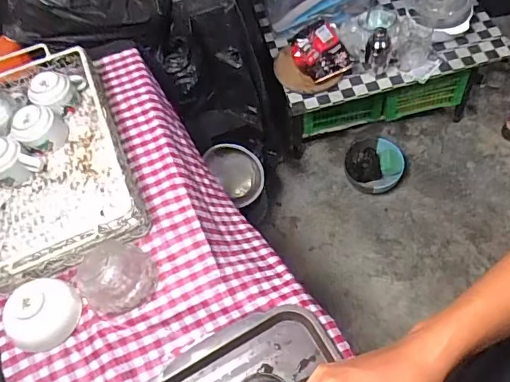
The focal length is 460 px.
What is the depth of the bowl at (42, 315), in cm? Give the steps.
Opposite edges: (2, 315), (81, 315)
Actual span ≈ 12.1 cm
Span in pixels = 81 − 2 = 79 px
Depth = focal length × actual span ÷ span in pixels = 460 × 12.1 ÷ 79 = 70.5 cm
